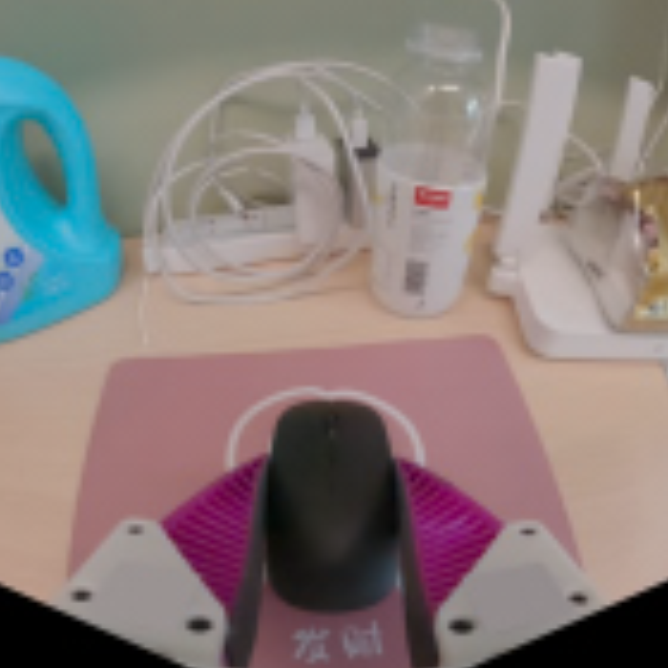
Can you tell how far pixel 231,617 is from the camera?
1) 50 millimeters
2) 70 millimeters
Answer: 2
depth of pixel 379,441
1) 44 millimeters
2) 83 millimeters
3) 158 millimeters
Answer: 3
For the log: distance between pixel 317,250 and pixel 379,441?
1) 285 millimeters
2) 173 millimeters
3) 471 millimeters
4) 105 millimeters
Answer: 2
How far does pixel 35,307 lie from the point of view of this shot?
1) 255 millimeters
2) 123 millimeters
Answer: 1
